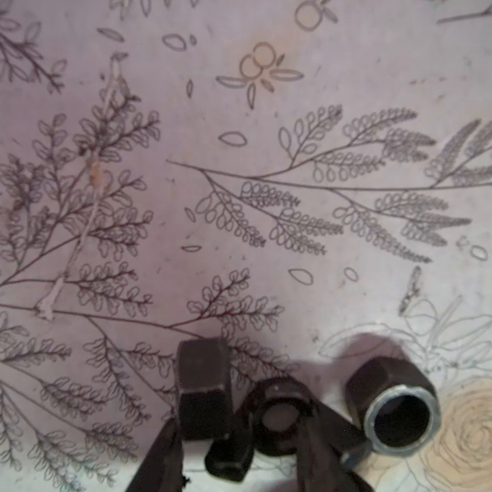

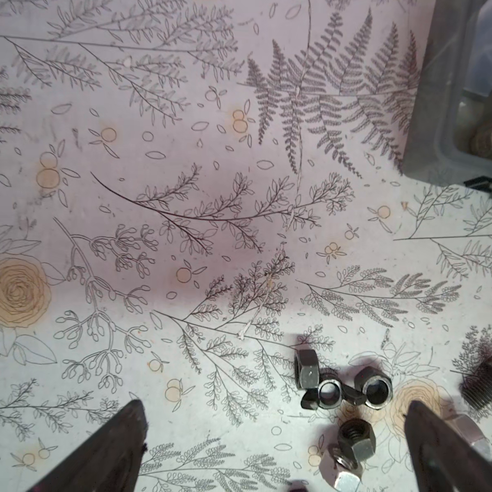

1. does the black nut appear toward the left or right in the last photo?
right
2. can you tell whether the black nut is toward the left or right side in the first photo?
right
